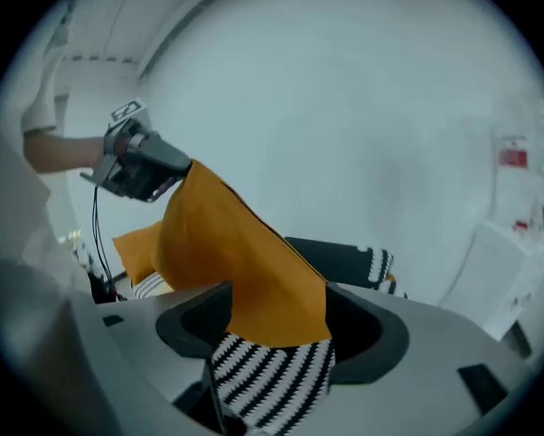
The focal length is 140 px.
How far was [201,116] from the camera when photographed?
76.3cm

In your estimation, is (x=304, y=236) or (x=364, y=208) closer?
(x=364, y=208)

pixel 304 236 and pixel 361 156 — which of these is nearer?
pixel 361 156

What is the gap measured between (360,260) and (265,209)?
0.525 m

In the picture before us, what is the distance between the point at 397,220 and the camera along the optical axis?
0.443 m

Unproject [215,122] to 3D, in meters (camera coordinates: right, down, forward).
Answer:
(-0.358, -0.601, 0.723)

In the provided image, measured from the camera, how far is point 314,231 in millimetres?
640

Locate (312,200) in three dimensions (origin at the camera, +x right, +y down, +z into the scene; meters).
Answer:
(0.183, -0.080, 0.603)

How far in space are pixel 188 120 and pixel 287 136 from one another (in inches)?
34.05

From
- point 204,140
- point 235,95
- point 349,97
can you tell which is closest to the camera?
point 349,97

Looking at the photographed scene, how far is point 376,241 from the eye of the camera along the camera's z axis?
509 mm

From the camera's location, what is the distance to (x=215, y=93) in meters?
0.657

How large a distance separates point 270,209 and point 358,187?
432mm

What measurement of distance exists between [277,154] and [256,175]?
164 mm

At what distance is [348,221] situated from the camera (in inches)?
21.61

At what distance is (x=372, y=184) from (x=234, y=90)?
2.854ft

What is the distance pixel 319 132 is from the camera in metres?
0.495

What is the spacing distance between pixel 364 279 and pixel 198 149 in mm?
1258

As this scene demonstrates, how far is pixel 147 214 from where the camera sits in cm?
143.7

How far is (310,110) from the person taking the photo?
0.479 m

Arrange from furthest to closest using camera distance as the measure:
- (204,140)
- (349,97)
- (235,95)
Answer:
1. (204,140)
2. (235,95)
3. (349,97)

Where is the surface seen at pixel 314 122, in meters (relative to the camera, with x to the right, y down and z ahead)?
(0.180, -0.400, 0.489)

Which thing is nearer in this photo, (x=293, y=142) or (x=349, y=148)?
(x=349, y=148)
